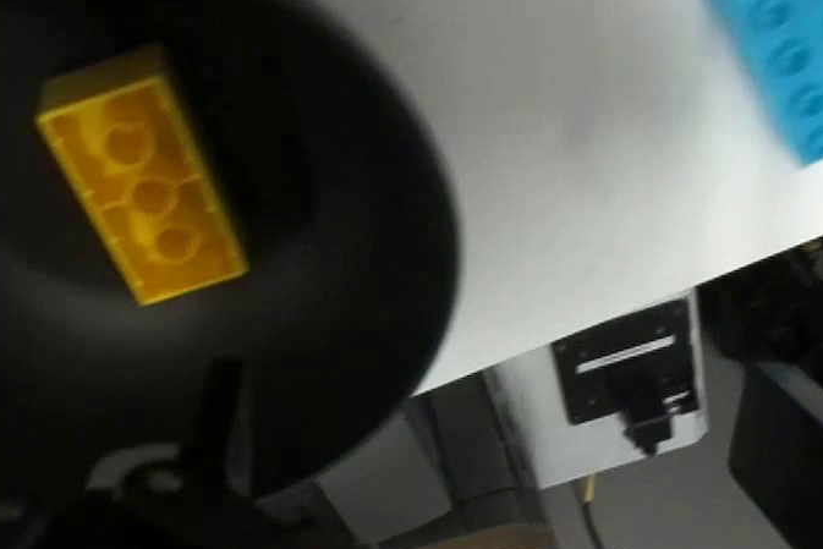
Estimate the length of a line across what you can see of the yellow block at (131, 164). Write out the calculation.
True size ≈ 6.0 cm
Edge pixels: (90, 66), (186, 293)
Size in the image = sqrt((186 - 90)^2 + (293 - 66)^2) = 246 px
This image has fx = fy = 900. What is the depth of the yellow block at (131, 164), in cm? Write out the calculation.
Distance = focal length * true size / size in the image = 900 * 6.0 / 246 = 22.0 cm
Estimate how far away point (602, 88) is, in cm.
25.3
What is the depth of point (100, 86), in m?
0.204
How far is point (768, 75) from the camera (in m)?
0.242
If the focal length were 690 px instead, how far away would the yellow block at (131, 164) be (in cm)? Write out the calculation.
Distance = focal length * true size / size in the image = 690 * 6.0 / 246 = 16.8 cm
